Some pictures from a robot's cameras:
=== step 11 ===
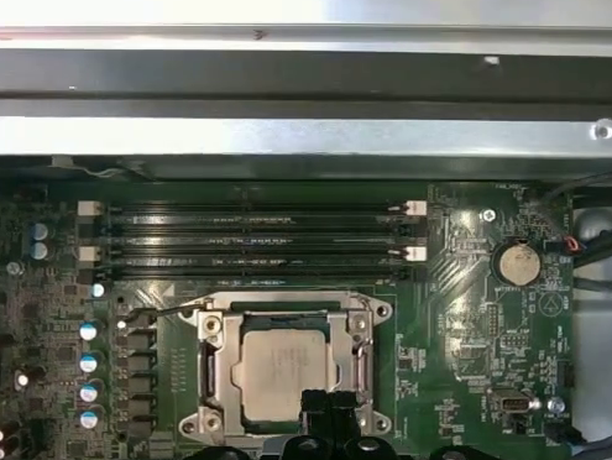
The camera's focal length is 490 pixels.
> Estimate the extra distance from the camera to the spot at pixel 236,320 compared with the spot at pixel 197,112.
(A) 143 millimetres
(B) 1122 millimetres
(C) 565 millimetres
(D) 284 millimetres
(A) 143 millimetres
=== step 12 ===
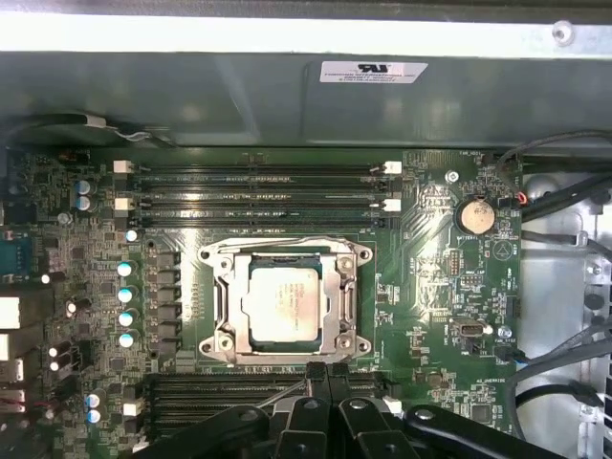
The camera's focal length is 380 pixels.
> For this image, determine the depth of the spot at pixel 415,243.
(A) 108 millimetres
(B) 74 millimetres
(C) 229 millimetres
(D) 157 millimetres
(C) 229 millimetres
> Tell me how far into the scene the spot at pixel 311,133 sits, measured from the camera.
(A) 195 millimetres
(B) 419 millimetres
(A) 195 millimetres
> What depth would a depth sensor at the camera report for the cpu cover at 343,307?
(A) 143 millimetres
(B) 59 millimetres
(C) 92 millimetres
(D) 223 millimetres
(D) 223 millimetres
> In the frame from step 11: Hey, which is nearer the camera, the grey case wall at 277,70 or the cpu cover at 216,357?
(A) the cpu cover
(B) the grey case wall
(B) the grey case wall
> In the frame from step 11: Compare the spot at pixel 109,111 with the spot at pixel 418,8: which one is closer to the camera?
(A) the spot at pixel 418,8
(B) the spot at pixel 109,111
(B) the spot at pixel 109,111
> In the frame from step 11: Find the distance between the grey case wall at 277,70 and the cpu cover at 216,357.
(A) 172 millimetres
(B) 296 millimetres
(A) 172 millimetres
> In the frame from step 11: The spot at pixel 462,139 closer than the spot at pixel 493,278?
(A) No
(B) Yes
(B) Yes
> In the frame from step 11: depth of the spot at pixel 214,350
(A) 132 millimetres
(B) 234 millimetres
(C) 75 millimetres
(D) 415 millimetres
(B) 234 millimetres
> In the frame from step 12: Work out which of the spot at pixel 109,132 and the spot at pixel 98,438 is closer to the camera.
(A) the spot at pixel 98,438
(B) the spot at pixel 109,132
(B) the spot at pixel 109,132
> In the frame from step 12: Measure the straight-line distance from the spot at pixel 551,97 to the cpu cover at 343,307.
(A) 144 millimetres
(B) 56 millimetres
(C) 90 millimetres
(A) 144 millimetres
